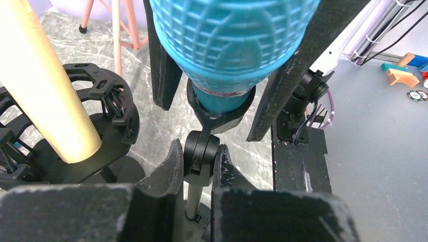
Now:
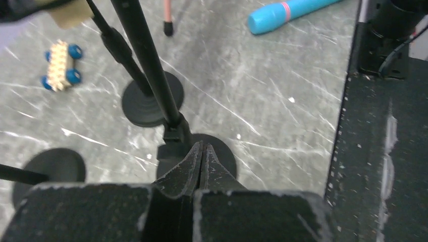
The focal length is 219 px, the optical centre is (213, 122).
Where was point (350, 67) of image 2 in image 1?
[273, 136]
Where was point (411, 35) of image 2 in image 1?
[304, 111]
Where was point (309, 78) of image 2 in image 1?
[247, 148]
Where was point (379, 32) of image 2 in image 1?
[286, 109]
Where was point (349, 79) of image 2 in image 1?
[274, 146]
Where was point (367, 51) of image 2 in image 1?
[282, 124]
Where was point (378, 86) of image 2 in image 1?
[293, 150]
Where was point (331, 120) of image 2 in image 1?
[268, 181]
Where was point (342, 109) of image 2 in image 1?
[274, 170]
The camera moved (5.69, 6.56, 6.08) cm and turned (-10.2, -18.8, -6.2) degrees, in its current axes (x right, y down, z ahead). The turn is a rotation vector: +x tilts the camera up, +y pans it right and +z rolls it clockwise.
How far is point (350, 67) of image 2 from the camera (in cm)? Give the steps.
In image 1: (273, 136)
Lens distortion: small
With the camera's turn undone = (273, 136) rotated by (10.2, 18.8, 6.2) degrees = (362, 108)
Disparity in y = 108 - 67 = 41 px
Pixels from centre = 108 - 122 = -14 px
Depth = (focal length * move down - pixels from centre * move ahead) / disparity = (219 * 6.56 - (-14) * 6.08) / 41 = (1436.64 - (-85.12)) / 41 = 1521.76 / 41 = 37.1 cm
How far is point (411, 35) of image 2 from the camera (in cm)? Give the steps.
In image 1: (304, 111)
Lens distortion: small
With the camera's turn undone = (304, 111) rotated by (10.2, 18.8, 6.2) degrees = (413, 81)
Disparity in y = 81 - 35 = 46 px
Pixels from centre = 81 - 122 = -41 px
Depth = (focal length * move down - pixels from centre * move ahead) / disparity = (219 * 6.56 - (-41) * 6.08) / 46 = (1436.64 - (-249.28)) / 46 = 1685.92 / 46 = 36.7 cm
